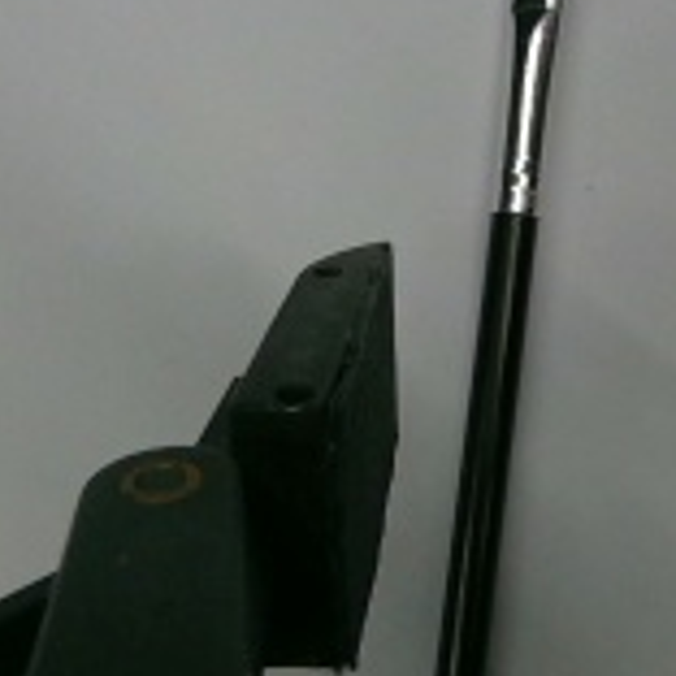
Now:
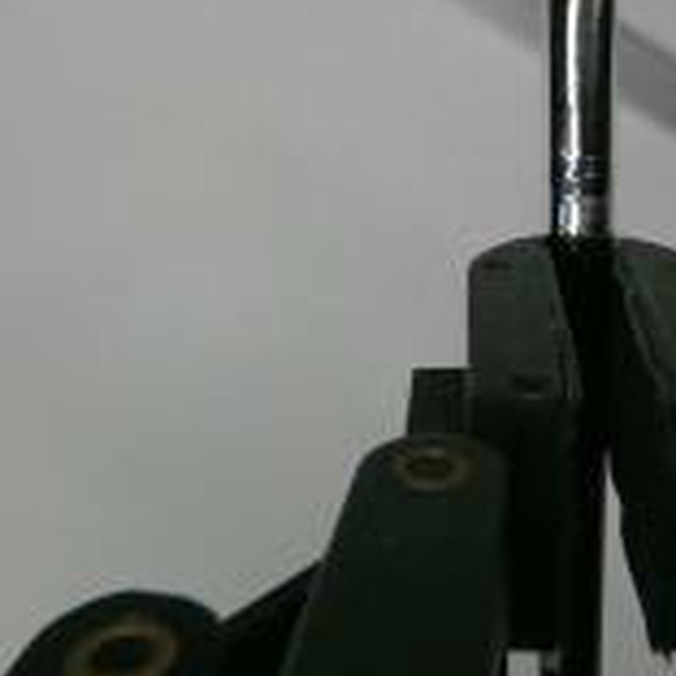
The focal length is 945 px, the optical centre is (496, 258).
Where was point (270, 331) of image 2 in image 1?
[64, 45]
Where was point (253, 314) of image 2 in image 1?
[39, 19]
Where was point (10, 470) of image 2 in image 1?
out of view
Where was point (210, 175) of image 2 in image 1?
out of view
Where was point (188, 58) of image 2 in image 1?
out of view
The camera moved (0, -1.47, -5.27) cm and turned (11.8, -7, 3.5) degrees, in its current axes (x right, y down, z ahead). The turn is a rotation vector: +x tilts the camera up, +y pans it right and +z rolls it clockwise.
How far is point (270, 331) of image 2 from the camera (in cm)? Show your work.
In image 1: (64, 45)
Lens distortion: small
Without the rotation = (64, 45) rotated by (-11.8, 7, -3.5) degrees = (199, 270)
Shift in x = 199 - 270 = -71 px
Pixels from centre = 199 - 496 = -297 px
Depth = (focal length × move right - pixels from centre × move ahead) / shift = (945 × 0 - (-297) × (-5.27)) / (-71) = (0 - 1565.19) / (-71) = -1565.19 / (-71) = 22.0 cm
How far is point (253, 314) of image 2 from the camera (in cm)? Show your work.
In image 1: (39, 19)
Lens distortion: small
Without the rotation = (39, 19) rotated by (-11.8, 7, -3.5) degrees = (177, 248)
Shift in x = 177 - 253 = -76 px
Pixels from centre = 177 - 496 = -319 px
Depth = (focal length × move right - pixels from centre × move ahead) / shift = (945 × 0 - (-319) × (-5.27)) / (-76) = (0 - 1681.13) / (-76) = -1681.13 / (-76) = 22.1 cm
